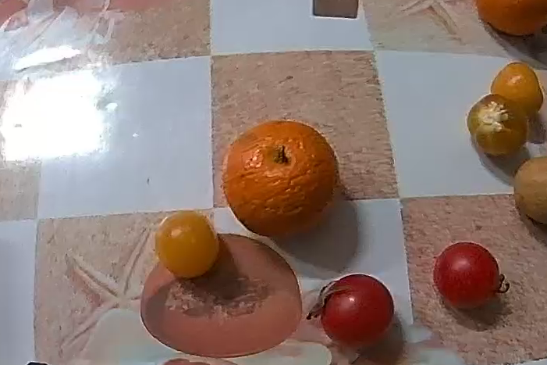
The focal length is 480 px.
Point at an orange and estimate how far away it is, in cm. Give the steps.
Position in the image: (281, 173)
Opposite edges: (222, 178), (337, 178)
Apparent size = 337 - 222 = 115 px
Physical size: about 3.4 cm
Depth = focal length * physical size / apparent size = 480 * 3.4 / 115 = 14.2 cm
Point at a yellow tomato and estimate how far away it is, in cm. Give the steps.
Position in the image: (186, 243)
Opposite edges: (154, 245), (219, 245)
Apparent size = 219 - 154 = 65 px
Physical size: about 2.0 cm
Depth = focal length * physical size / apparent size = 480 * 2.0 / 65 = 14.8 cm
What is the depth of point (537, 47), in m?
0.186
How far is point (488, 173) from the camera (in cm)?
16.9
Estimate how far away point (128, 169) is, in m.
0.169
